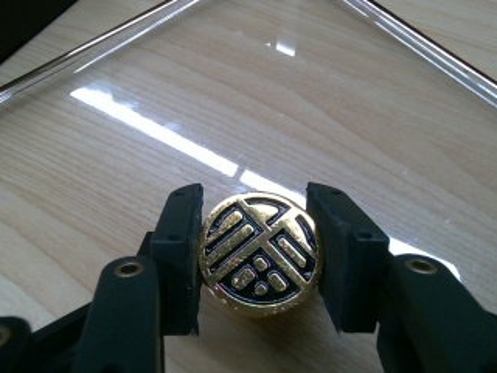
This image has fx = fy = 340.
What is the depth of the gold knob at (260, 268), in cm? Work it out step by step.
Real span ~ 2.8 cm
Opposite edges: (260, 193), (260, 314)
Span in the image = 314 - 193 = 121 px
Distance from the camera = focal length * real span / span in the image = 340 * 2.8 / 121 = 7.9 cm
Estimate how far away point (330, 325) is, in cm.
10.5
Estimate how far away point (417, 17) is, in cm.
16.8
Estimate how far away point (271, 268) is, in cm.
7.8
